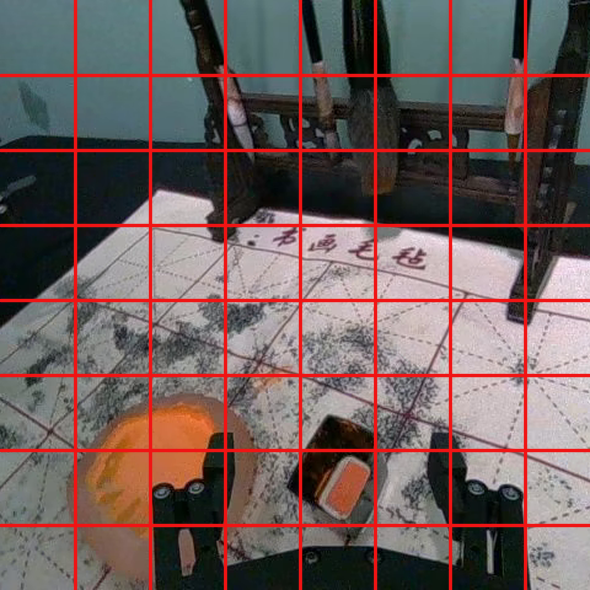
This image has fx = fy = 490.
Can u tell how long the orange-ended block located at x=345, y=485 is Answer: That's around 0.020 meters.
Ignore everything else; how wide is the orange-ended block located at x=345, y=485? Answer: The orange-ended block located at x=345, y=485: about 0.012 meters.
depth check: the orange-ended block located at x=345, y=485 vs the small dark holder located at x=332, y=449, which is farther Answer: The small dark holder is deeper.
